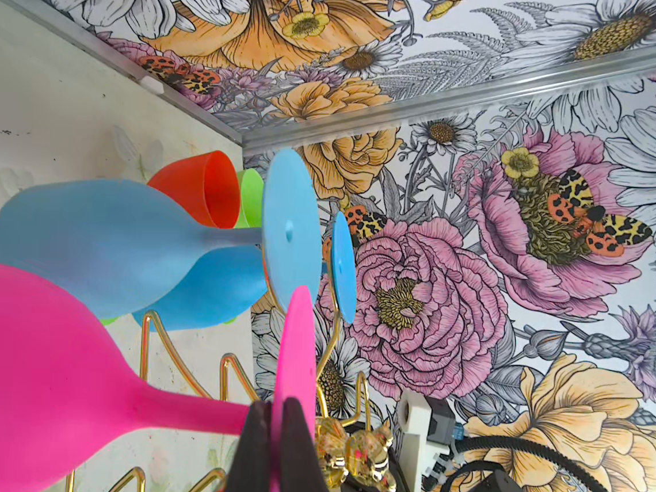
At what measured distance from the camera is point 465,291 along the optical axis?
80.7 centimetres

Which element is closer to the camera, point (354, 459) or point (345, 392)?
point (354, 459)

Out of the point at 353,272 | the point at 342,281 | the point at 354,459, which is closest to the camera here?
the point at 354,459

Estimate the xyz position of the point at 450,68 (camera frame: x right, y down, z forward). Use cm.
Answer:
(21.3, -30.0, 70.3)

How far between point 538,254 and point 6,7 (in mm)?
864

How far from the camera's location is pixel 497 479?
43.2 cm

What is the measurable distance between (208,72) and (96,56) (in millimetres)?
178

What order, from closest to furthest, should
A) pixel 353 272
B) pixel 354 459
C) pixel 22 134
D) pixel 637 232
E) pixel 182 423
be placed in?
pixel 182 423 < pixel 354 459 < pixel 353 272 < pixel 22 134 < pixel 637 232

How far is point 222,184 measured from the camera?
0.440 metres

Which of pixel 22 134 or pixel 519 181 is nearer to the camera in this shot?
pixel 22 134

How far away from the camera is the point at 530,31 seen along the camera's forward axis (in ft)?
2.038

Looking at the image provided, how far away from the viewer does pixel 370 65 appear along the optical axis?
64.9 centimetres

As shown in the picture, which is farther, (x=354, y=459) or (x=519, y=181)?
(x=519, y=181)

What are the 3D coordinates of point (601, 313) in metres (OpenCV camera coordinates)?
(0.461, 0.102, 0.756)

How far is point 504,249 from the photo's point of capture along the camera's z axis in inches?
31.22

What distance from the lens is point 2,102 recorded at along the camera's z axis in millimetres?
323

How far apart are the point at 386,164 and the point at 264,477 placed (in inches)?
31.96

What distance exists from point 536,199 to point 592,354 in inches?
10.35

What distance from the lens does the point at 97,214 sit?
191 millimetres

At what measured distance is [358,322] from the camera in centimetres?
85.5

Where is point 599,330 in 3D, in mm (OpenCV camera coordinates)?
(456, 128, 757)

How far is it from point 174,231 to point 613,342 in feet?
2.612

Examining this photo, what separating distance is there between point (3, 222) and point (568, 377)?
850mm
